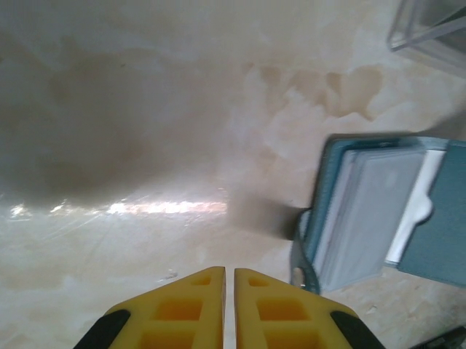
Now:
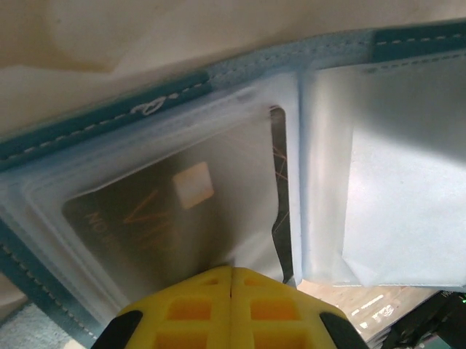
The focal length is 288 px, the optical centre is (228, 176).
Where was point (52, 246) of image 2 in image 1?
[333, 180]
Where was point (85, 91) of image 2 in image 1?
[363, 126]
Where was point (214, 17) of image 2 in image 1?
[401, 112]
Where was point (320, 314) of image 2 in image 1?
on the gripper
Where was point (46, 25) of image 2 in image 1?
[368, 103]
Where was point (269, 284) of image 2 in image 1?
on the gripper
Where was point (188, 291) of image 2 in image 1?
on the gripper
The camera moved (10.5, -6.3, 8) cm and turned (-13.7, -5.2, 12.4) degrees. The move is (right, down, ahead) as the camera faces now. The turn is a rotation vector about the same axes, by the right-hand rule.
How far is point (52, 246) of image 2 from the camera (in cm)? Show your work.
Match in image 1: (333, 180)
Lens distortion: small
With the camera's turn undone = (333, 180) rotated by (13.7, 5.2, -12.4) degrees = (359, 82)
Shift in x = 359 - 52 = 307 px
Pixels from centre = 359 - 228 = 131 px
Depth = (focal length * move right - pixels from centre * move ahead) / shift = (288 * 10.5 - 131 * 8) / 307 = (3024 - 1048) / 307 = 1976 / 307 = 6.4 cm
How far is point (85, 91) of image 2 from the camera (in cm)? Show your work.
Match in image 1: (363, 126)
Lens distortion: small
With the camera's turn undone = (363, 126) rotated by (13.7, 5.2, -12.4) degrees = (386, 10)
Shift in x = 386 - 85 = 301 px
Pixels from centre = 386 - 228 = 158 px
Depth = (focal length * move right - pixels from centre * move ahead) / shift = (288 * 10.5 - 158 * 8) / 301 = (3024 - 1264) / 301 = 1760 / 301 = 5.8 cm
